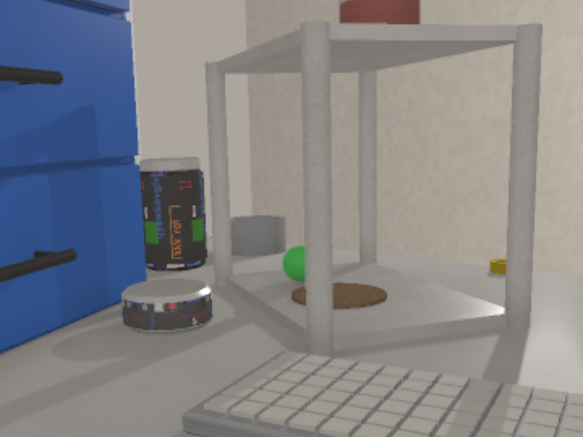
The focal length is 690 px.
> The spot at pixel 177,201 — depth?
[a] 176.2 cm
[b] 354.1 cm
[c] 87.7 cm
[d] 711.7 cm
c
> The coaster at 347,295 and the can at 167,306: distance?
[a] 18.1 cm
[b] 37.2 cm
a
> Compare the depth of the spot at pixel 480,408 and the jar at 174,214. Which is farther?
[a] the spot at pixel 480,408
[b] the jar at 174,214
b
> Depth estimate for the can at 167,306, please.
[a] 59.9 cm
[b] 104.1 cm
a
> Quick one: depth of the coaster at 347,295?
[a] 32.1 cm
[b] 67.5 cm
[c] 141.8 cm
b
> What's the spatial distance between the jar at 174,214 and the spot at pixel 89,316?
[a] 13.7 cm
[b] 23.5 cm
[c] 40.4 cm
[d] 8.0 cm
b
